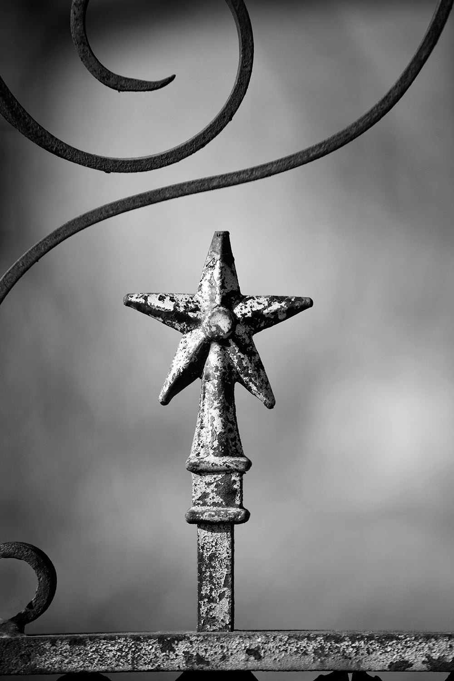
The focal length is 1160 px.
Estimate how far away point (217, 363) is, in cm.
51.8
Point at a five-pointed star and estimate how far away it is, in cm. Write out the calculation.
Pixel: (218, 323)
Endpoints: (128, 294), (275, 400)
Size in the image = √((275 - 128)² + (400 - 294)²) = 181 px
Real size ≈ 8.1 cm
Depth = focal length × real size / size in the image = 1160 × 8.1 / 181 = 51.9 cm
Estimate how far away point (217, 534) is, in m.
0.51
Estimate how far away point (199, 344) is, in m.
0.52
